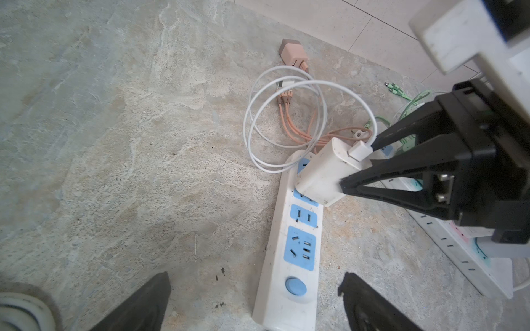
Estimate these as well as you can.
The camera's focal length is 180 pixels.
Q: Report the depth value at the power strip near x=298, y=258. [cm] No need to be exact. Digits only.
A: 18
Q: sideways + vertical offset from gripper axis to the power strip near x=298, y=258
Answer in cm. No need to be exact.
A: 4 to the right, 6 down
